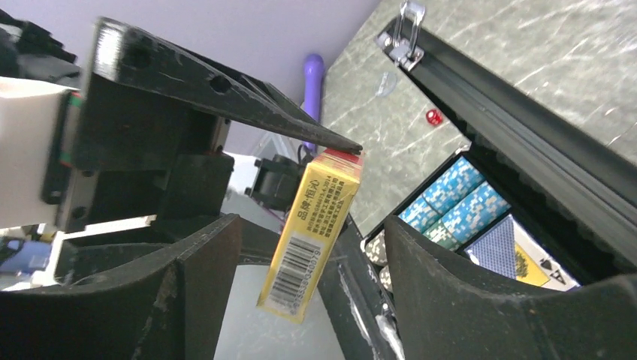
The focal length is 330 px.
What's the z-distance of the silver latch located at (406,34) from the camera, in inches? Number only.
8.7

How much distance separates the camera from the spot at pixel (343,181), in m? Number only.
0.118

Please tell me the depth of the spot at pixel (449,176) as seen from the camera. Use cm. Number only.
39.4

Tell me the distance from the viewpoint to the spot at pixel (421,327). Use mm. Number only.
89

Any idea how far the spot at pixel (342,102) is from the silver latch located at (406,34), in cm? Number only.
44.4

